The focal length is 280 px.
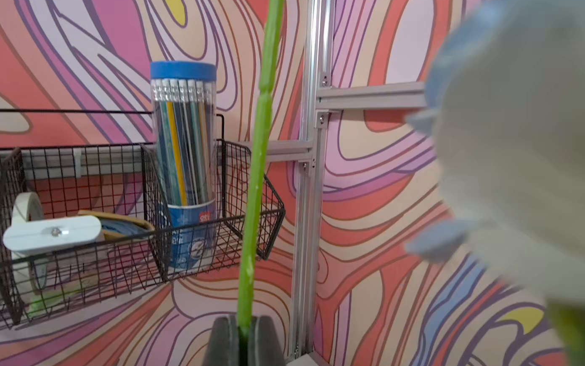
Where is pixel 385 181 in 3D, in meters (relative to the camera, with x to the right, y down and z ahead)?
(0.138, -0.004, 0.464)

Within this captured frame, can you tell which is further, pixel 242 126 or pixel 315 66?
pixel 315 66

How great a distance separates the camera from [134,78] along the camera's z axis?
1.122 feet

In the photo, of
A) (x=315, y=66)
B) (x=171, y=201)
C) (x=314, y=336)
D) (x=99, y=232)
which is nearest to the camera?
(x=99, y=232)

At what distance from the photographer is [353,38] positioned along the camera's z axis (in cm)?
47.3

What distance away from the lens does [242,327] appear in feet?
0.305

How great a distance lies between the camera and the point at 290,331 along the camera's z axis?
2.017 ft

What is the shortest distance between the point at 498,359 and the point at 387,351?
15.1 cm

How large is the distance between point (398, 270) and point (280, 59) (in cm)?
36.5

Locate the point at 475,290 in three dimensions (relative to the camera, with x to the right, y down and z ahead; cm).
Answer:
(21.6, 12.0, 38.7)

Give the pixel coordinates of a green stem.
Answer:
(261, 160)

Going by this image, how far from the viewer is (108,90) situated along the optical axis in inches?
12.79

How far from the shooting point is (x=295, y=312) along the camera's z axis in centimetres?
60.8

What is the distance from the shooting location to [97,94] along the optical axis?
318 mm

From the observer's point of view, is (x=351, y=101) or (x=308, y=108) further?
(x=308, y=108)

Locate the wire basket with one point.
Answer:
[77,273]

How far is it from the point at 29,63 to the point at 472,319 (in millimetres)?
596

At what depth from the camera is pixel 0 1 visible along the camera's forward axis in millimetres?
248

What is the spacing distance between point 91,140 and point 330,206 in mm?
405
